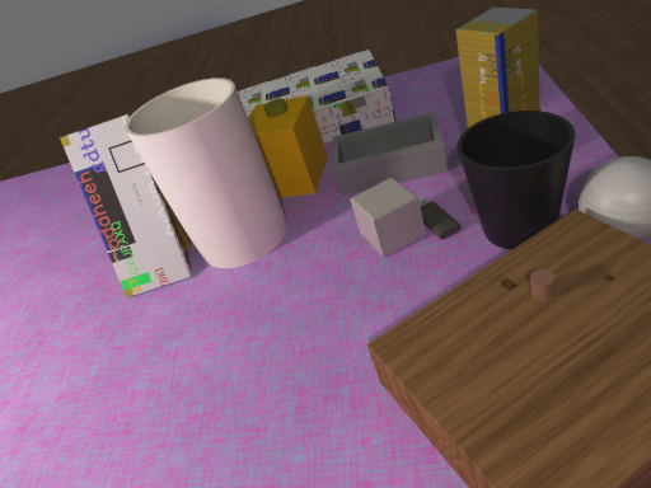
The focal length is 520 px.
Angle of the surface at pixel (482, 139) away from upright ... 9°
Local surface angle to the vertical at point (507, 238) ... 8°
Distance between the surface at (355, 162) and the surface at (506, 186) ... 16.7 cm
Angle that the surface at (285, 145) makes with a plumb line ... 0°
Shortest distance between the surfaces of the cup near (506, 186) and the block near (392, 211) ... 3.8 cm
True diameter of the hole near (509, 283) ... 0.9 cm
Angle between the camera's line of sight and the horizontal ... 37°
